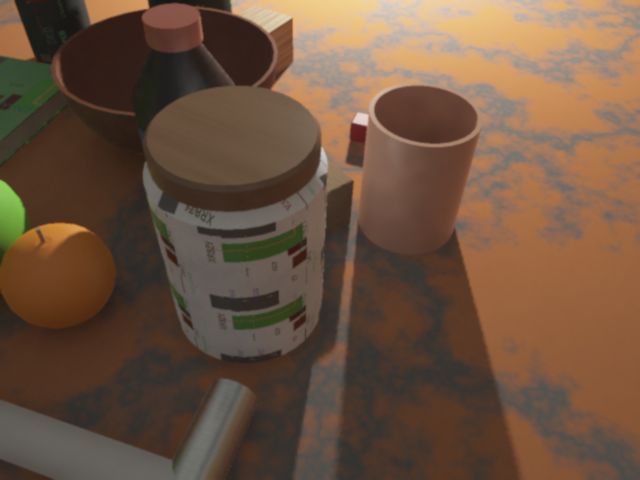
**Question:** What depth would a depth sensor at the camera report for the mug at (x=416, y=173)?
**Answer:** 33.6 centimetres.

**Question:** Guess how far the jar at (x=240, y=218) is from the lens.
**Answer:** 24.1 centimetres.

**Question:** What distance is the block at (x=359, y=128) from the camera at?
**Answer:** 46.4 centimetres.

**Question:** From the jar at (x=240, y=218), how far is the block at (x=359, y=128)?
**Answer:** 24.7 centimetres.

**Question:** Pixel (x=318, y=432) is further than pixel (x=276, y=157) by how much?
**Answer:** 5.2 centimetres.

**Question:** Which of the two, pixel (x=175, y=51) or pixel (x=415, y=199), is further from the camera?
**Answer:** Pixel (x=415, y=199).

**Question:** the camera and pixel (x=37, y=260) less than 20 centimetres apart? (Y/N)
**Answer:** N.

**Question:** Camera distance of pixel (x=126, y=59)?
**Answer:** 48.9 centimetres.

